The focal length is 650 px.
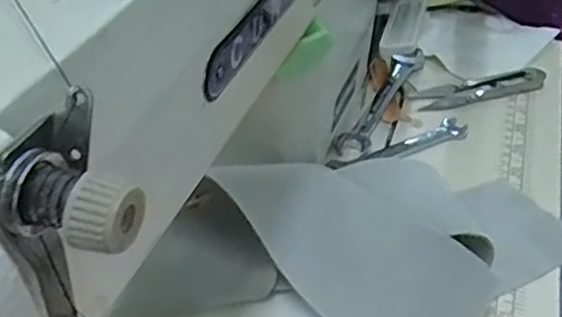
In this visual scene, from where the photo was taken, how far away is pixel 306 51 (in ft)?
1.047

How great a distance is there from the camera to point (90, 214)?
11.7 centimetres

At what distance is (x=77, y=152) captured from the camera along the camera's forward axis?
0.137 m

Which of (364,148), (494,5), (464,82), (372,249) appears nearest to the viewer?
(372,249)

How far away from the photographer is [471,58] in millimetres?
524

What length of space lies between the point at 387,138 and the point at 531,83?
0.136 metres

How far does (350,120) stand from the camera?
0.475 meters

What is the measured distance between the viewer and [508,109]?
0.487 metres

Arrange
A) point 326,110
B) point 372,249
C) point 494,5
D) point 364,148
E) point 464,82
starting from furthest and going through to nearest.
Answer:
point 494,5, point 464,82, point 364,148, point 326,110, point 372,249

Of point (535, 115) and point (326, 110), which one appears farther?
point (535, 115)

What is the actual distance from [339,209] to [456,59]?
21.3 cm

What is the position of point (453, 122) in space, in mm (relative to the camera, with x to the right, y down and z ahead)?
(127, -26, 470)

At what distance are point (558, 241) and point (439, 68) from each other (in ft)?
0.615

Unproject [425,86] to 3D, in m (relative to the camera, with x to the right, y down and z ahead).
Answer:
(0.114, -0.057, 0.506)

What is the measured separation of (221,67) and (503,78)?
0.356m

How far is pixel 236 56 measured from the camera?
8.94 inches

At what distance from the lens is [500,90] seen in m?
0.503

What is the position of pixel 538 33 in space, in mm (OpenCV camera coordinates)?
(224, -109, 555)

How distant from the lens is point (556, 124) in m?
0.479

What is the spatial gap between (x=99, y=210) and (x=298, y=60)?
22.2 centimetres

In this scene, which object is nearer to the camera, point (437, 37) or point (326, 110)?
point (326, 110)

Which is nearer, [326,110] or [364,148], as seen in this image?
[326,110]

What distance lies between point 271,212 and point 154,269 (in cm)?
7.1
